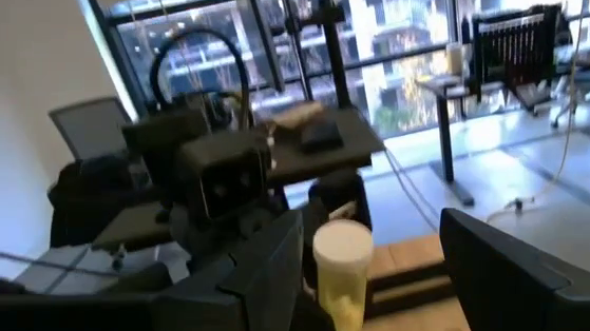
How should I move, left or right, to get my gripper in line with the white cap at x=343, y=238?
left
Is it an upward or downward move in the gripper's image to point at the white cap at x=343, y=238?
down
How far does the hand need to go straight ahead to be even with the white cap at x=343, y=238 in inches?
1.4 inches
